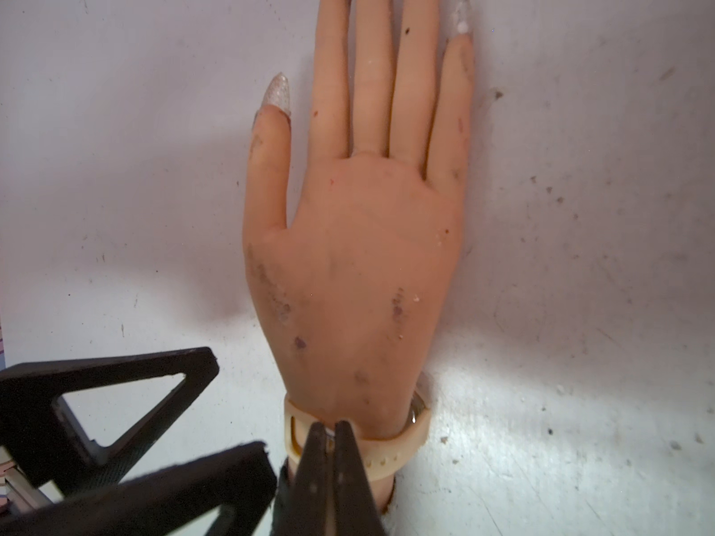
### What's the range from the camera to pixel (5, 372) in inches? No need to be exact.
Depth: 4 in.

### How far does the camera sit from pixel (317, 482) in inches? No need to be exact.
3 in, roughly.

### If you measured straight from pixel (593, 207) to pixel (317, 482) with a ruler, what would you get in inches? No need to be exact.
Around 5 in, point to point.

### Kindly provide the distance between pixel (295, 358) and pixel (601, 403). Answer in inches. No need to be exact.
Approximately 4 in.

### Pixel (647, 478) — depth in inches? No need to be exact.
The depth is 4 in.

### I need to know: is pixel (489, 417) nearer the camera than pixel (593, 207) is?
no

